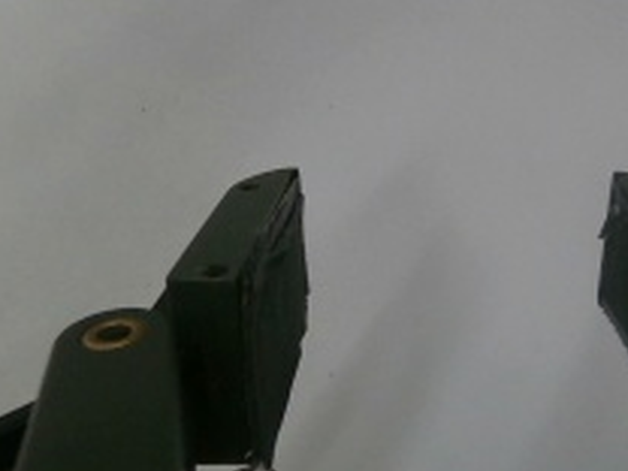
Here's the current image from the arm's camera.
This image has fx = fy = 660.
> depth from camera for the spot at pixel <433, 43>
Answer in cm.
18.8 cm
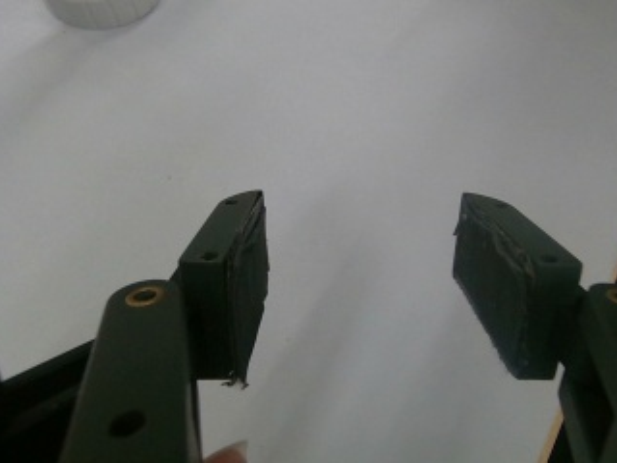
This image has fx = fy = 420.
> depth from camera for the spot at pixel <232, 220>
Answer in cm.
9.6 cm
